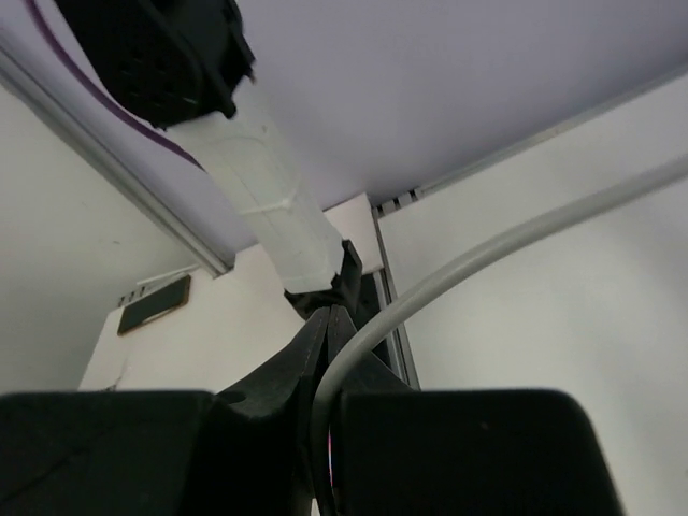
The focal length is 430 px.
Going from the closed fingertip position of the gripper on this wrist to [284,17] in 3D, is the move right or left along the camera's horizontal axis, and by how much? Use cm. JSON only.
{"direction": "left", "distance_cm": 7.2}

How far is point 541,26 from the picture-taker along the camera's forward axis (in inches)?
21.52

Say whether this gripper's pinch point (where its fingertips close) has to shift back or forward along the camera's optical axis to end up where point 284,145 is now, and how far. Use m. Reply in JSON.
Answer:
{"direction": "forward", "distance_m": 0.177}

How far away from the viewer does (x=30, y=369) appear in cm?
102.0

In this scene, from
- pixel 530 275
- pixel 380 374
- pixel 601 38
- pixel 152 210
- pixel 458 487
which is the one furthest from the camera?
pixel 152 210

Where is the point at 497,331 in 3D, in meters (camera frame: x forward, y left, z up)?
(0.448, -0.160, -0.074)

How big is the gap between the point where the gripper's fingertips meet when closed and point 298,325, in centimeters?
44.8

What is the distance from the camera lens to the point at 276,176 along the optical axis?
320 mm

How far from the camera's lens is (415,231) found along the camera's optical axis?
0.610m

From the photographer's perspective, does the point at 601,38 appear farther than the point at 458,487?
Yes

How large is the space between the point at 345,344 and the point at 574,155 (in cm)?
56.2

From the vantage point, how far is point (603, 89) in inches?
23.93

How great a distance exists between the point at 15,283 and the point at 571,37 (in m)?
1.058

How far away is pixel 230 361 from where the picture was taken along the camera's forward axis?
0.610m

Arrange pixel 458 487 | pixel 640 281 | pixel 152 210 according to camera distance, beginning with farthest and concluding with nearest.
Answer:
pixel 152 210
pixel 640 281
pixel 458 487

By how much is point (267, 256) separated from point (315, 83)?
293 millimetres

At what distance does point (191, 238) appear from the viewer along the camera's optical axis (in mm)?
718

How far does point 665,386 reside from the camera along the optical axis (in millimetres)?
344

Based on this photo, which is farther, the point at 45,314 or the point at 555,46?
the point at 45,314

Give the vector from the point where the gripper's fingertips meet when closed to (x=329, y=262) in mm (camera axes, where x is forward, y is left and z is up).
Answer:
(240, 10, 18)

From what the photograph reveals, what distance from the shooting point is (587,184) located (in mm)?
515

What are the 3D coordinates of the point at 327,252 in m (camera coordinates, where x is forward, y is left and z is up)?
(0.387, 0.017, 0.008)

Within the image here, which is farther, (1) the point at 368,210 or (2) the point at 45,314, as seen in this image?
(2) the point at 45,314

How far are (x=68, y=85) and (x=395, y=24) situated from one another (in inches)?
17.06

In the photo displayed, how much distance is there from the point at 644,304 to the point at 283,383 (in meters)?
0.425

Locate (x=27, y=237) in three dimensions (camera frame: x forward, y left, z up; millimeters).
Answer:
(772, 586, 44)

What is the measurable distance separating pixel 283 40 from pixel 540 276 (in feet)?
1.405
